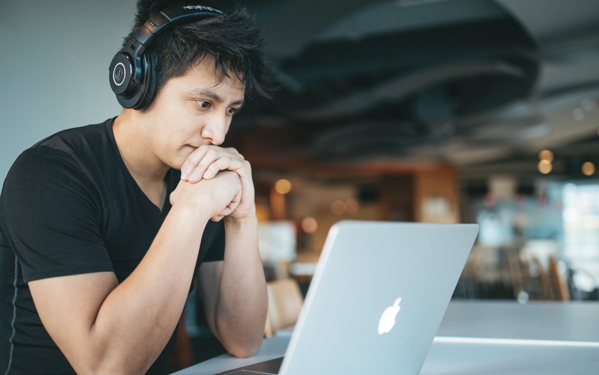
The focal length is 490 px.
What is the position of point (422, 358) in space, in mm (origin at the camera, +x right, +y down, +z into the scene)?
(234, 325, 920)

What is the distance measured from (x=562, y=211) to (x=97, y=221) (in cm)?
1634

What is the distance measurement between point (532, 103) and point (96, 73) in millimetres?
6673

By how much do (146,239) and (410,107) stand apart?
26.8 feet

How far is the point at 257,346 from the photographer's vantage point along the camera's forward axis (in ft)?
3.84

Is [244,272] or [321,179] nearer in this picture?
[244,272]

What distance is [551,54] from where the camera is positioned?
501cm

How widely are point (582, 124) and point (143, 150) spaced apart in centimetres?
1016

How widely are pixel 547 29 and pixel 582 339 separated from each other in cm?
404

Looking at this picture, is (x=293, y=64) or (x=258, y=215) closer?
(x=293, y=64)

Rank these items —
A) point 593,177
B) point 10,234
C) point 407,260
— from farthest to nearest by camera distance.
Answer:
point 593,177
point 10,234
point 407,260

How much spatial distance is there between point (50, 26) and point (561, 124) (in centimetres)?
924

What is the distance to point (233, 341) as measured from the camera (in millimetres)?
1129

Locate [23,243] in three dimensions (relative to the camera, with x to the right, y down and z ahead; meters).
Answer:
(-0.48, 0.10, 0.86)

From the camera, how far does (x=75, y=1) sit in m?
2.61

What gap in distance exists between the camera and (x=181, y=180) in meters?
1.05

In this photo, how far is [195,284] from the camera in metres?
1.41

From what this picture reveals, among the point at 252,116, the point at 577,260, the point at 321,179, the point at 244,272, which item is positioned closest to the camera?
the point at 244,272

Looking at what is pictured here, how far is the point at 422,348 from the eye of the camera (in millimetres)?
899

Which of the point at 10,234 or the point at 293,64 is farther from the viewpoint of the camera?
the point at 293,64

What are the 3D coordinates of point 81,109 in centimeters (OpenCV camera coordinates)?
(-118, -42, 264)

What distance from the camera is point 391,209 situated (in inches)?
589

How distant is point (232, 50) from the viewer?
1066mm
